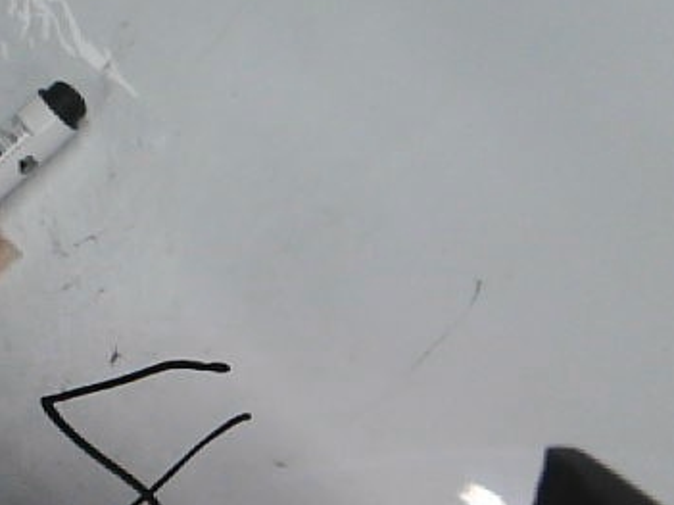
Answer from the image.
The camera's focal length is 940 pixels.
depth of the point at x=35, y=465
[inches]
11.4 inches
What distance separates the point at x=346, y=417 from the point at x=35, y=465 (inches)?
4.0 inches
what's the real distance the point at x=475, y=83 to the point at x=248, y=329
[inches]
3.8 inches
